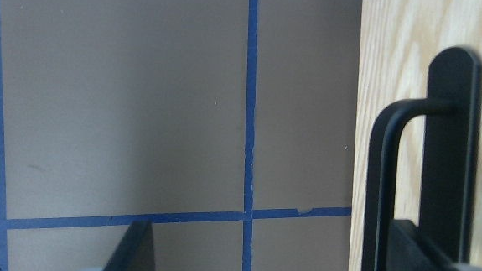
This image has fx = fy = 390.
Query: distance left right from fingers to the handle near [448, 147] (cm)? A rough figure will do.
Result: Estimate: 10 centimetres to the right.
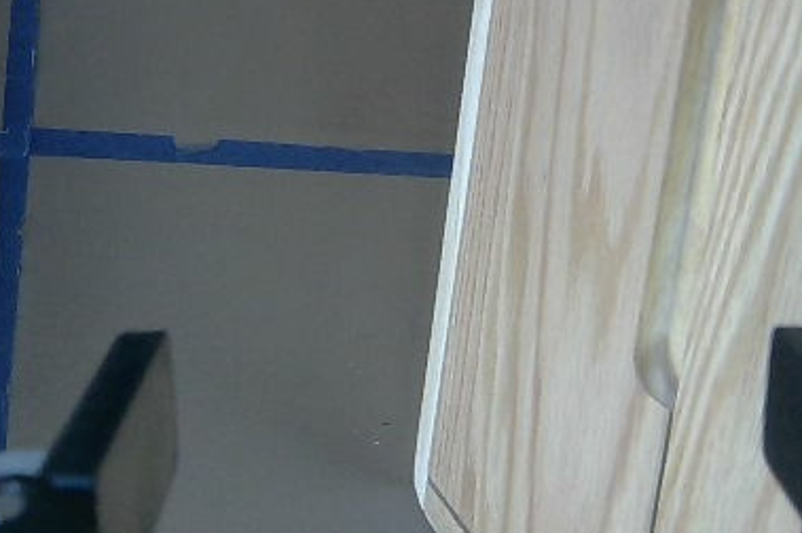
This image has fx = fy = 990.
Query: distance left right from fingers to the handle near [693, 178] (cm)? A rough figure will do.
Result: Estimate: 6 centimetres to the right.
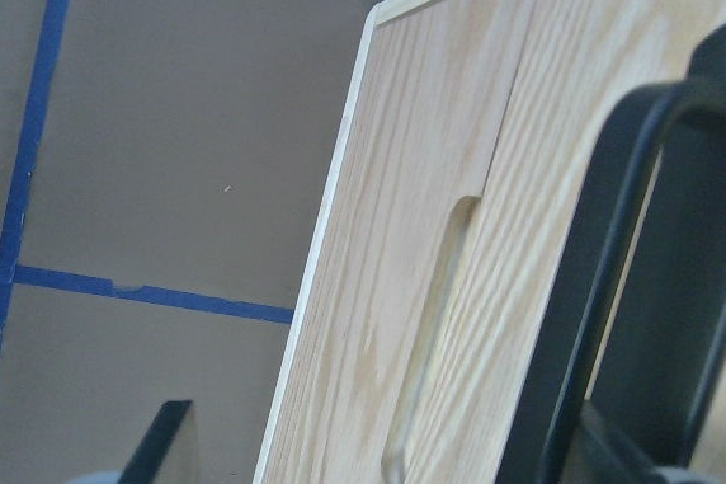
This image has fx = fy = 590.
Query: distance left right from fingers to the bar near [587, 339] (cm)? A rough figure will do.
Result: Estimate: 4 centimetres to the right.
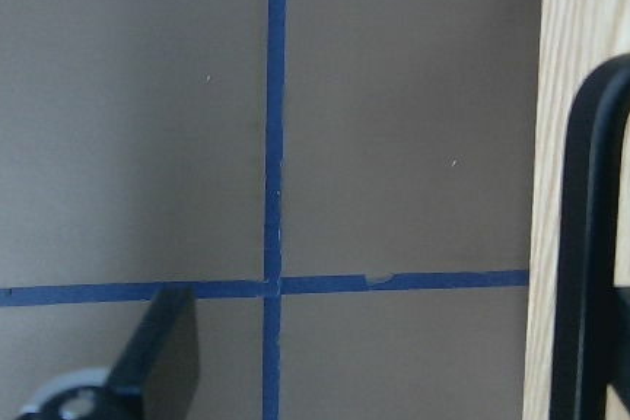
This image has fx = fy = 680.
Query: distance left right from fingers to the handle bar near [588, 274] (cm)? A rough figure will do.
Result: Estimate: 4 centimetres to the right.
